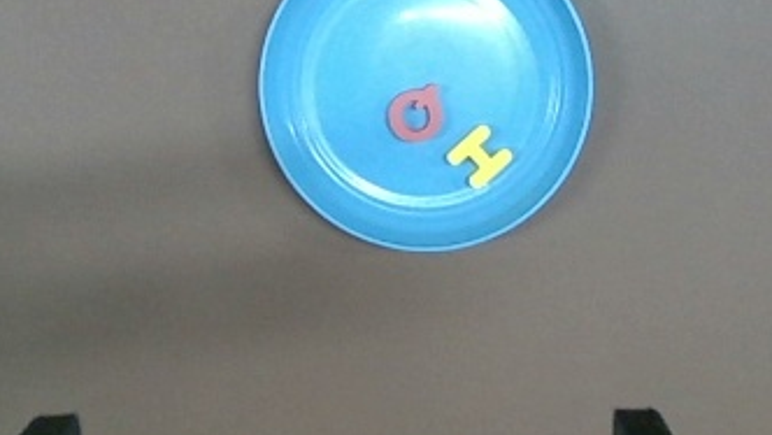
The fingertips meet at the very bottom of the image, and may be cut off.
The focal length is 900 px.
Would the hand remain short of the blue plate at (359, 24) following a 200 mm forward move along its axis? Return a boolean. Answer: True
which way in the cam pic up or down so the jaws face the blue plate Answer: Up
